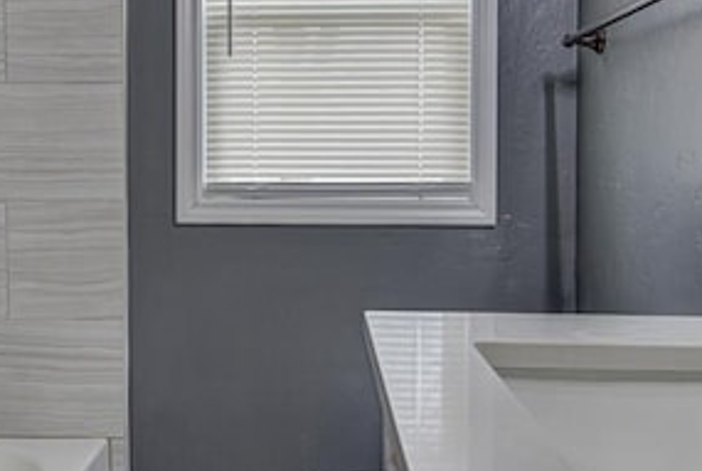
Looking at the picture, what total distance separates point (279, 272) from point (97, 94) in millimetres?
677

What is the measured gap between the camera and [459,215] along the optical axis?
2129 mm

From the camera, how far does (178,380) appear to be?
7.02 ft

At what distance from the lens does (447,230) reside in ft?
7.01

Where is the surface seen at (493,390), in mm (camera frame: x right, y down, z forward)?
(152, 167, 892)

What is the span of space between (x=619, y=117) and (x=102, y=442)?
5.04 feet

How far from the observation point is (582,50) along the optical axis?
211 cm

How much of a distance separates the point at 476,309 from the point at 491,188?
32 cm

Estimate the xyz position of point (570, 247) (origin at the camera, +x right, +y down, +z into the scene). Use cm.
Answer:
(57, 3, 217)

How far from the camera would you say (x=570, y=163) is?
7.06 ft

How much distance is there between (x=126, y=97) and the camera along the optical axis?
2050mm

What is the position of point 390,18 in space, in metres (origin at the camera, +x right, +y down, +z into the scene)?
(0.10, -0.58, 2.10)

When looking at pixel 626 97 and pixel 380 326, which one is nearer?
pixel 380 326

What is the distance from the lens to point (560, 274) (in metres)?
2.18

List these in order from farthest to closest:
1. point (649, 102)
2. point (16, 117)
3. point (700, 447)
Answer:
point (16, 117)
point (649, 102)
point (700, 447)

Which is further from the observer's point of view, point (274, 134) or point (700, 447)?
point (274, 134)

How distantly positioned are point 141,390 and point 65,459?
0.27 m

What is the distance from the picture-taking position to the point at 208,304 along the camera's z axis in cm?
212

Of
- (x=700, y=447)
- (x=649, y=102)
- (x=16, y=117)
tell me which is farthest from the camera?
(x=16, y=117)

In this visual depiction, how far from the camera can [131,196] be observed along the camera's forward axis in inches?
82.2

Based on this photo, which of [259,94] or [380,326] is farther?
[259,94]

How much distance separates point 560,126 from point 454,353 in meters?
1.26

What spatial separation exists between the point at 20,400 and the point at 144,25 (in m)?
1.06
